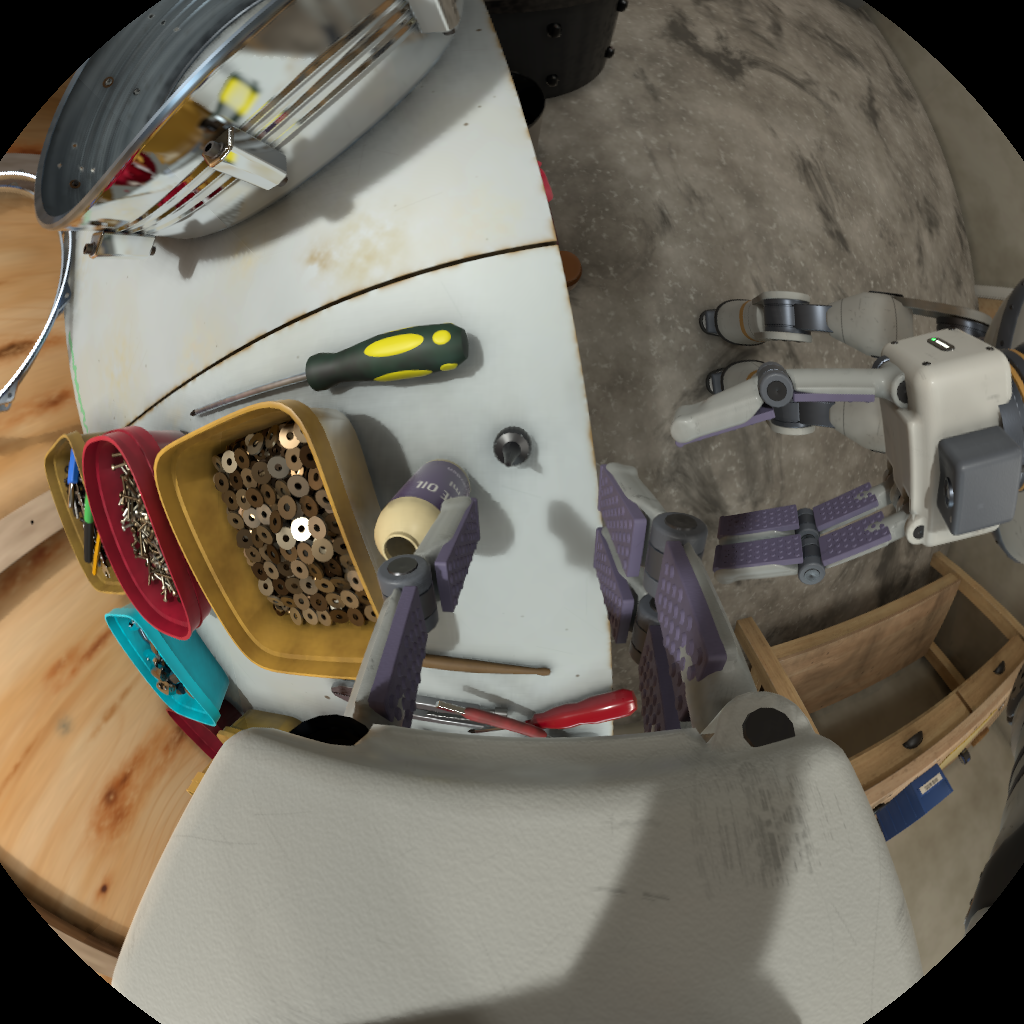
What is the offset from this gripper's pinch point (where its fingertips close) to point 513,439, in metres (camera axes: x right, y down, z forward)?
(-0.008, -0.053, 0.092)

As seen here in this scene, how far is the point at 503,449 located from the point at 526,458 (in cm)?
2.0

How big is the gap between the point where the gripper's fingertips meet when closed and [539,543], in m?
0.138

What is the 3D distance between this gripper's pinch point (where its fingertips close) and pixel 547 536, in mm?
135

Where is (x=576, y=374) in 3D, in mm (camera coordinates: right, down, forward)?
(40, -84, 216)

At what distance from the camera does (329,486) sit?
0.178 m

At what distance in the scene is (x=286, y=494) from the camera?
23.5 centimetres

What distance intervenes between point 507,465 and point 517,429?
0.038 m

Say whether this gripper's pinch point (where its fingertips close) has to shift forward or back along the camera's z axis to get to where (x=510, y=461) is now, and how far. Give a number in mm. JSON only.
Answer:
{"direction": "forward", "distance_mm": 68}

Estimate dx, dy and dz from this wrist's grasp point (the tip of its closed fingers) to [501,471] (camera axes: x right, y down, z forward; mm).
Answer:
(-16, -36, 116)

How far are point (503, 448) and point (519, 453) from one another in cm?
1.0

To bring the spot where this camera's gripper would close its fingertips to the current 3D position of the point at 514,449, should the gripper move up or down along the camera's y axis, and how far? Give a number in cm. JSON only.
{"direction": "up", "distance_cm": 4.6}

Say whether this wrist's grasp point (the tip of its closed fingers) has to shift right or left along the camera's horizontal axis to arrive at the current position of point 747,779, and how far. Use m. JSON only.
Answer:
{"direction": "right", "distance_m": 0.016}

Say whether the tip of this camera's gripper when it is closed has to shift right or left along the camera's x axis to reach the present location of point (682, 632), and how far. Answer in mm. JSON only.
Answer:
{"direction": "right", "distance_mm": 23}

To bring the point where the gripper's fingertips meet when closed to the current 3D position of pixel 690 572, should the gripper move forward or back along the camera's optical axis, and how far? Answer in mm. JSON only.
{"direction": "back", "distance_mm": 61}

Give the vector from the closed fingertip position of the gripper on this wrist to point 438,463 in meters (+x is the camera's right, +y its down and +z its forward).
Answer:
(-0.055, -0.040, 0.102)

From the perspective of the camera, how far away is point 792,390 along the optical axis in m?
0.112

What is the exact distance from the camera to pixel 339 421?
0.707 ft

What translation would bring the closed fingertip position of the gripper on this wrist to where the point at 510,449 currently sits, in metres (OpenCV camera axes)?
(-0.010, -0.045, 0.082)

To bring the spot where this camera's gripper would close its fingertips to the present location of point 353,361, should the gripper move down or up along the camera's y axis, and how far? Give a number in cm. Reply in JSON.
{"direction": "up", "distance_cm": 9.9}
